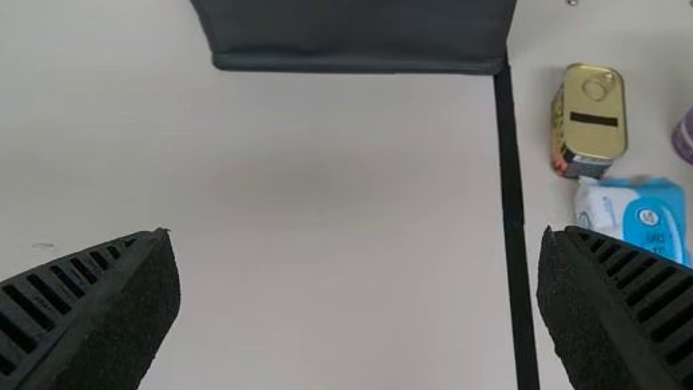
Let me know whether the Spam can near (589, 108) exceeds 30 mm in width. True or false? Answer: true
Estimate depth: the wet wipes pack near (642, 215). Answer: 417 mm
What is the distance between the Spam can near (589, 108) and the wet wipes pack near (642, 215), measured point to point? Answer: 111 mm
